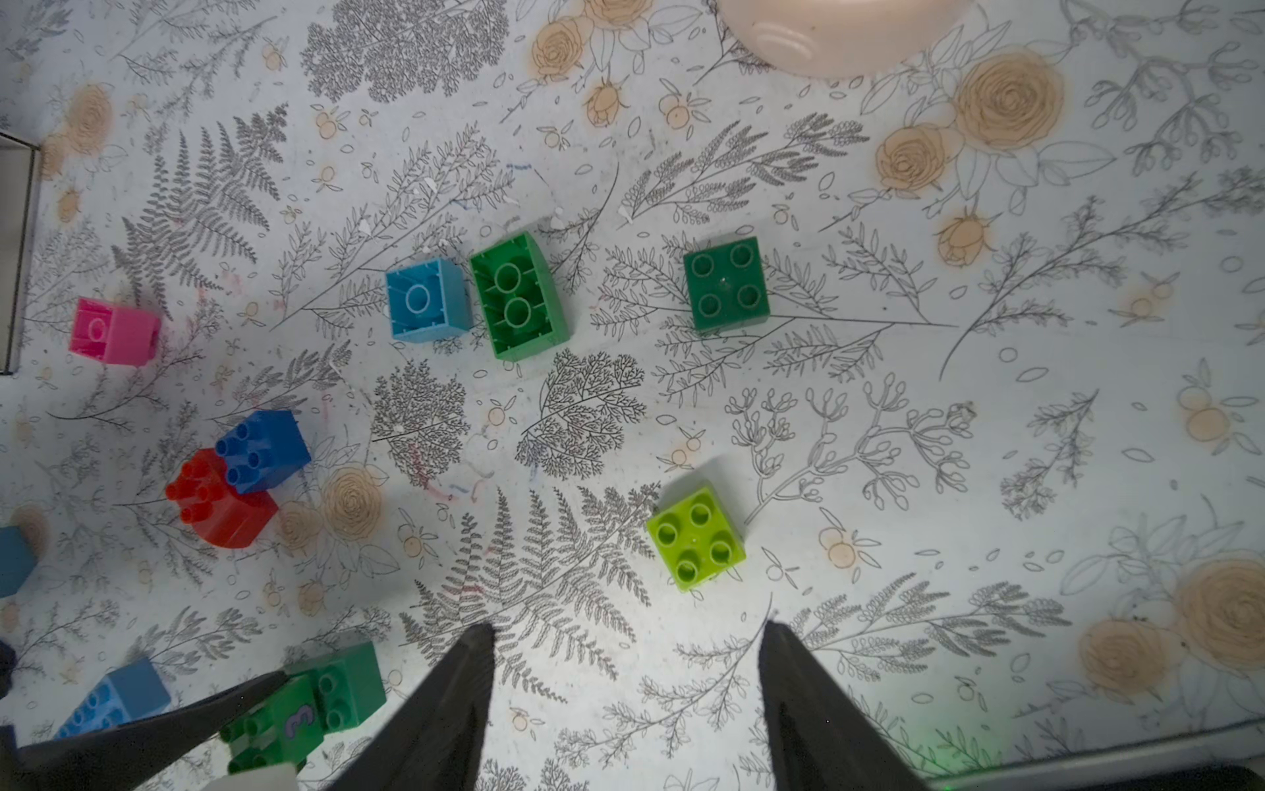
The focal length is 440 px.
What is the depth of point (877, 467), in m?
0.191
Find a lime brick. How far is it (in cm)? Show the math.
Location: (696, 539)
Edges: (662, 557), (729, 520)
Size in the image = √((729 - 662)² + (557 - 520)²) = 77 px
True size ≈ 3.2 cm
Distance from the camera = focal length · true size / size in the image = 440 · 3.2 / 77 = 18.3 cm
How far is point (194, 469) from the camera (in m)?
0.241
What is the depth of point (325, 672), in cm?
22.3
